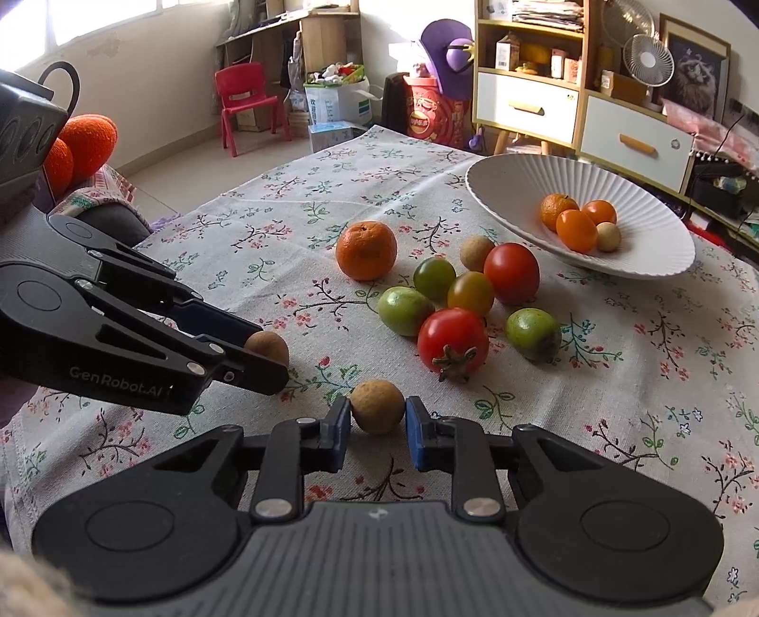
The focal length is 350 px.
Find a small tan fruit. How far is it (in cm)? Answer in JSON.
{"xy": [378, 403], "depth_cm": 13.5}
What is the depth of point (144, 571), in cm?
3.3
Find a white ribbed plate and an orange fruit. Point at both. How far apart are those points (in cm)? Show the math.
White ribbed plate: pixel (510, 185), depth: about 28.8 cm
Orange fruit: pixel (367, 247), depth: about 22.0 cm
Offset across the image: about 14.9 cm
Depth offset = 28.8 - 22.0 = 6.8 cm
Total distance = sqrt(offset across the image^2 + depth offset^2) = sqrt(14.9^2 + 6.8^2) = 16.4 cm
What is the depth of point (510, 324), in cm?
18.3
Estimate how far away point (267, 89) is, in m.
1.66
